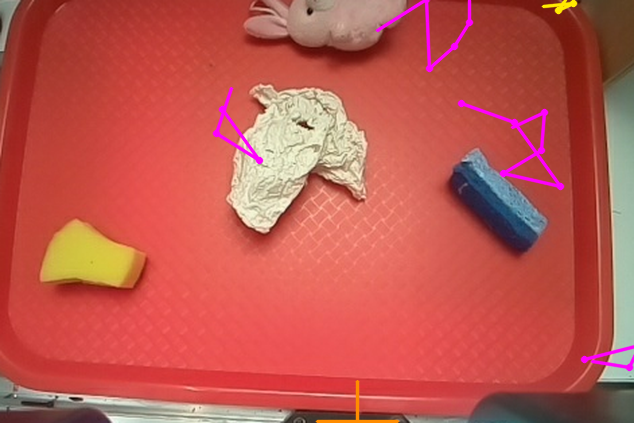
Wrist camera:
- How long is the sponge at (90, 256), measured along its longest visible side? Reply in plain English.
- I'd say 2.6 inches.
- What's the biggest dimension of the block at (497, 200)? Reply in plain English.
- Approximately 2.9 inches.
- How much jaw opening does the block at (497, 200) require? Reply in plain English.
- It's about 1.2 inches across.
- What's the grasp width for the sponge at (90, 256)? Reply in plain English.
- Roughly 1.4 inches.
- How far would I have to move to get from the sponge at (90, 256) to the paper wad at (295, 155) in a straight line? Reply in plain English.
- That's roughly 5.9 inches.
